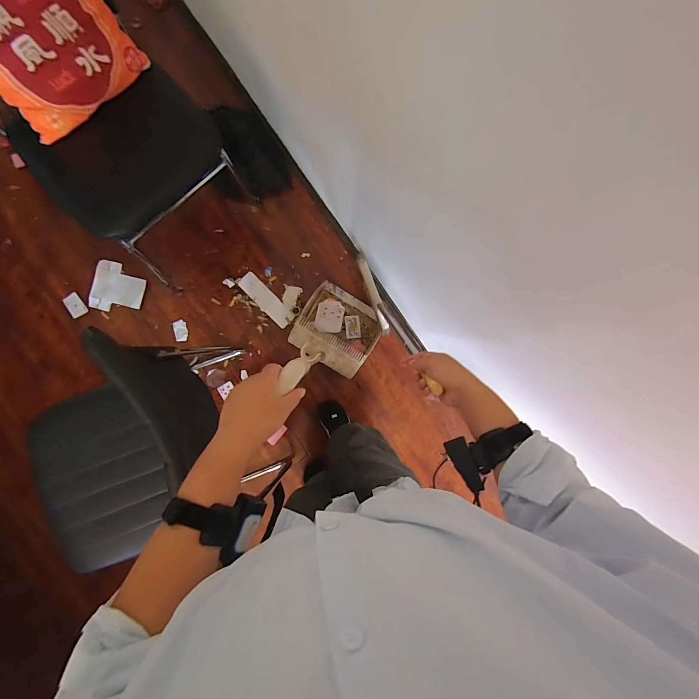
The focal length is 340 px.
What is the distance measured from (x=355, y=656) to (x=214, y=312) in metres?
1.191

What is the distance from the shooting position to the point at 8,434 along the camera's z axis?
3.704ft

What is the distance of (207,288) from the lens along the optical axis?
1221mm

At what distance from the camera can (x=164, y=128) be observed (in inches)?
34.60

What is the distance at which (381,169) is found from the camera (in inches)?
31.09

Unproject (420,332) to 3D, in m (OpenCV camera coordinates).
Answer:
(0.244, -0.058, 1.161)

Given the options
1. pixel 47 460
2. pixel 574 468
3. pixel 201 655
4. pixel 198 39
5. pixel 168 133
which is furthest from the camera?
pixel 198 39

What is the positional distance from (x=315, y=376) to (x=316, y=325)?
191 millimetres

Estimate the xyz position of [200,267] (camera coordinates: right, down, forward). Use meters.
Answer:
(-0.534, -0.295, 1.216)

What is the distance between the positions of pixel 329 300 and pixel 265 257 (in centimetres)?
28.5

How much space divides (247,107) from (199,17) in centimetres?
32.3

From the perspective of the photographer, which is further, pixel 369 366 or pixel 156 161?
pixel 369 366

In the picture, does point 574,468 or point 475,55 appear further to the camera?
point 475,55

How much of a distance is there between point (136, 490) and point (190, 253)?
2.537ft

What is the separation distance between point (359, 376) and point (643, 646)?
1.107 meters

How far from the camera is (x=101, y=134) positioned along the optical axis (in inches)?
32.69

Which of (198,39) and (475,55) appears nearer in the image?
(475,55)

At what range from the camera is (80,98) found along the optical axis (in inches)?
30.19

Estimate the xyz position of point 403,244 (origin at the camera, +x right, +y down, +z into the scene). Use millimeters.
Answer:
(145, -282, 905)

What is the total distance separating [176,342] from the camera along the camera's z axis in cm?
119.2

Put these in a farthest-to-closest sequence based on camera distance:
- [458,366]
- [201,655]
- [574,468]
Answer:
[458,366] > [574,468] > [201,655]

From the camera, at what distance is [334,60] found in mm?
735

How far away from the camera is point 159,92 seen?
2.795ft
